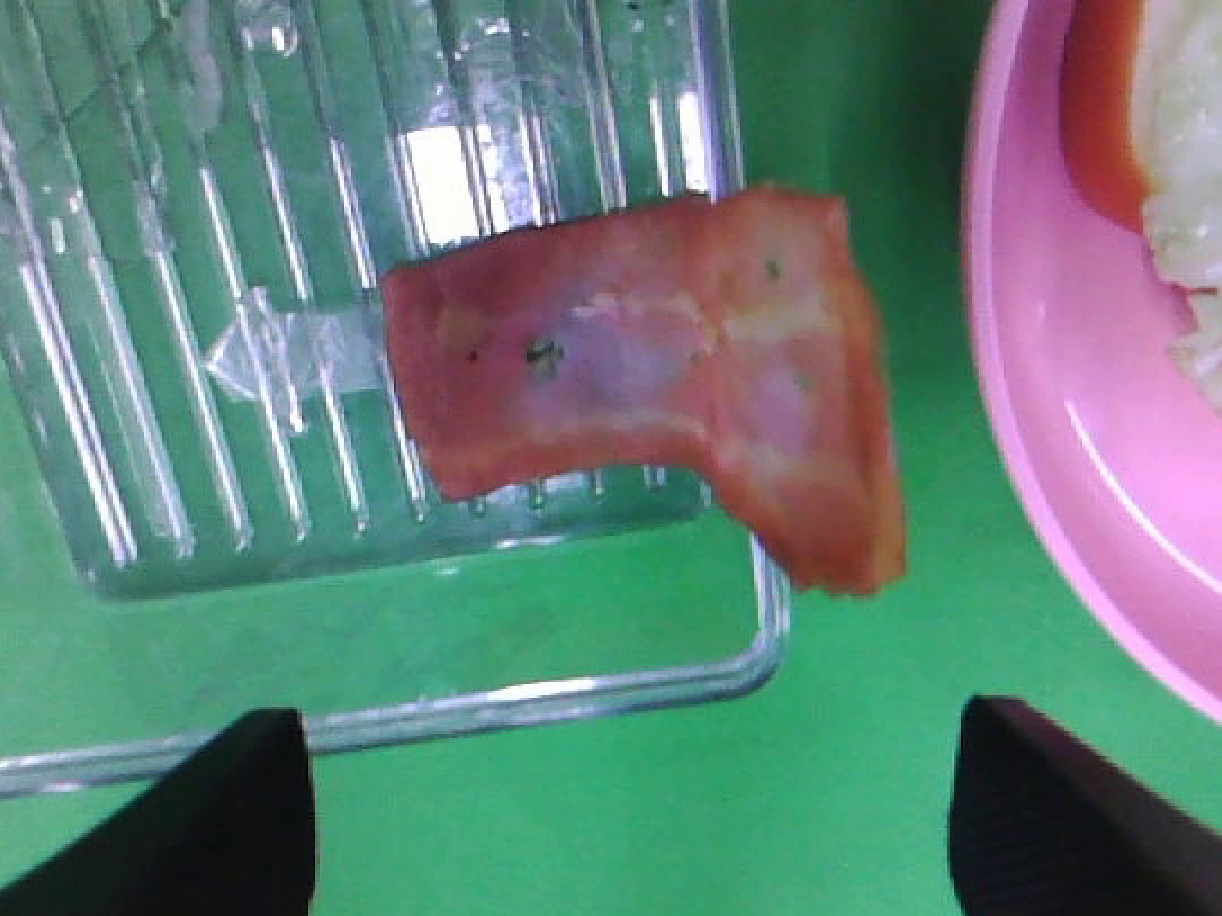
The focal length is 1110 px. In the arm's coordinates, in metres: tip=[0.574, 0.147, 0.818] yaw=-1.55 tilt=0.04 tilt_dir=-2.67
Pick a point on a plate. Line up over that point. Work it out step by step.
Plate: pixel (1209, 563)
Going straight down, the gripper lands at: (613, 481)
Offset right in the image ≈ 0.106 m
Offset up in the image ≈ -0.010 m
Image right, in the arm's axes = (cos(yaw), sin(yaw)) = (cos(-1.55), sin(-1.55)) = (0.021, -1.000)
Image up, in the arm's axes = (-sin(yaw), cos(yaw)) = (1.000, 0.021)
Move = offset right × image right + offset up × image up = 0.106 × (0.021, -1.000) + (-0.010) × (1.000, 0.021) = (-0.008, -0.106) m
Target = tip + move = (0.574, 0.147) + (-0.008, -0.106) = (0.566, 0.041) m
Length of the move = √((-0.008)² + (-0.106)²) = 0.106 m
Already lined up (within 0.02 m)? 0.106 ≥ 0.02, so no
